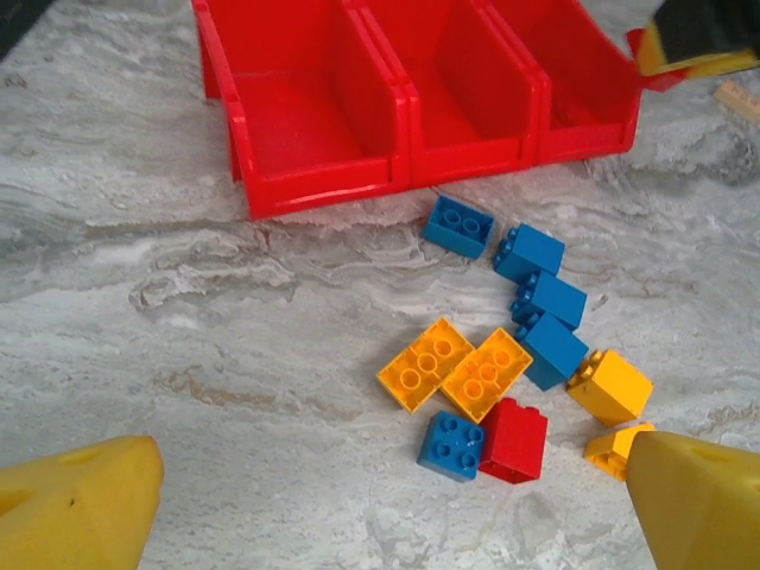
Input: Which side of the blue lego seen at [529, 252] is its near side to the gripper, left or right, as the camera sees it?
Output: Left
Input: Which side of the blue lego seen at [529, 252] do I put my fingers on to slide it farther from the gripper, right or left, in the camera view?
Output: Left
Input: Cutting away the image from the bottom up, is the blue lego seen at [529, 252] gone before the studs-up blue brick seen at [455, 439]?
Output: No
